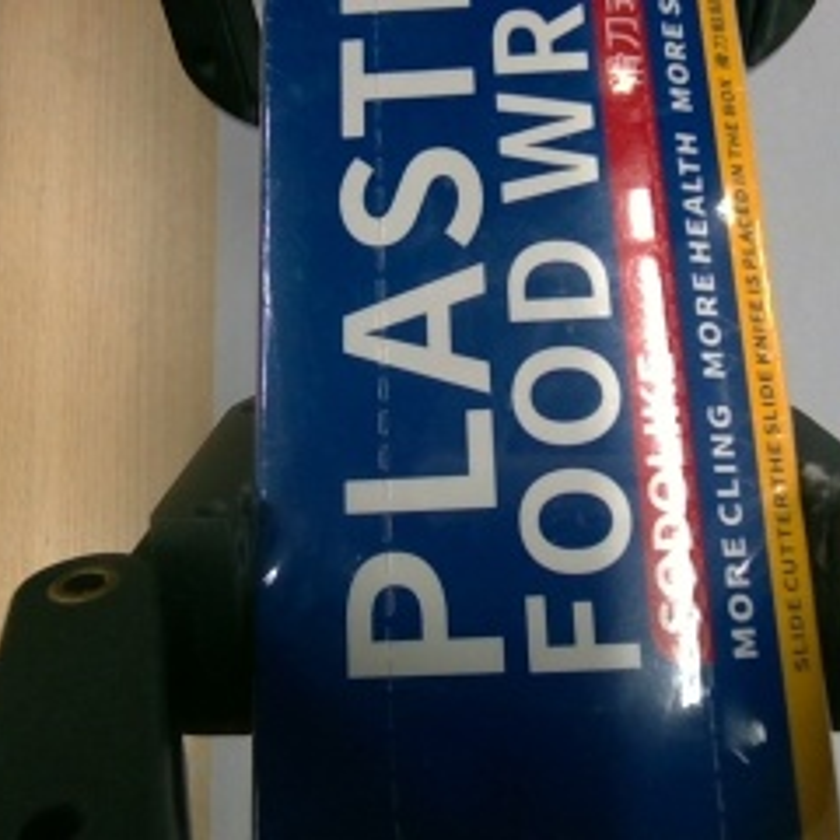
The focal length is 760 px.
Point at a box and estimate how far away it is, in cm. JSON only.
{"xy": [540, 652], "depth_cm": 7.2}
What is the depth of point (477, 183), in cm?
8.2
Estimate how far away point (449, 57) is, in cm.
8.4
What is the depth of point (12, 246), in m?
0.213
